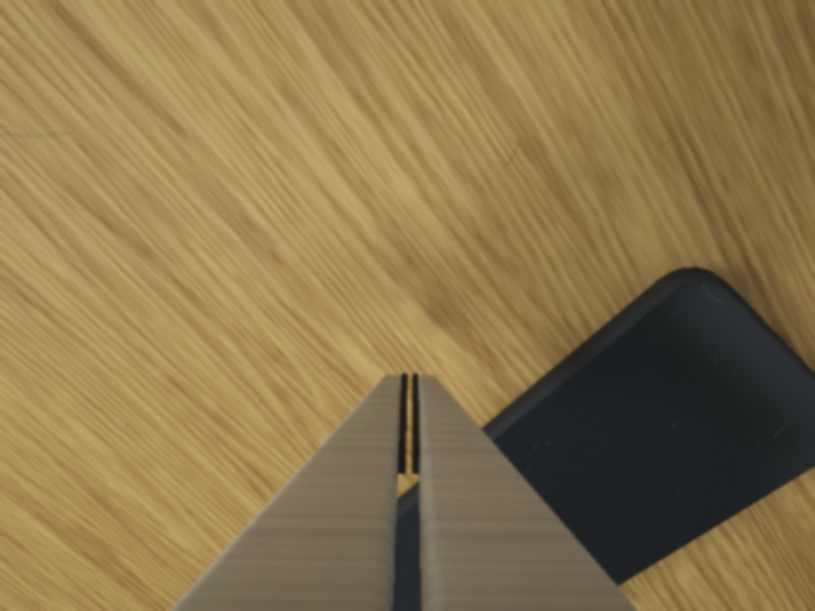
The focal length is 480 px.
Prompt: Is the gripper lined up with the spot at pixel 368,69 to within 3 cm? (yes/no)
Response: no

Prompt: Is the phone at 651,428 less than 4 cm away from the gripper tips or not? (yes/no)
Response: no

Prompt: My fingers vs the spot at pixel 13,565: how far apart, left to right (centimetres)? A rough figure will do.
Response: left by 16 cm

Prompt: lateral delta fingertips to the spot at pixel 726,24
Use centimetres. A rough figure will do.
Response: right by 7 cm

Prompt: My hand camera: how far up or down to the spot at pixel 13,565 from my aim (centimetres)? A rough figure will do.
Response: down by 10 cm

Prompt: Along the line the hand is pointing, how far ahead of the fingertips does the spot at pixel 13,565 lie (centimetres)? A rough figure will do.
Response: ~4 cm

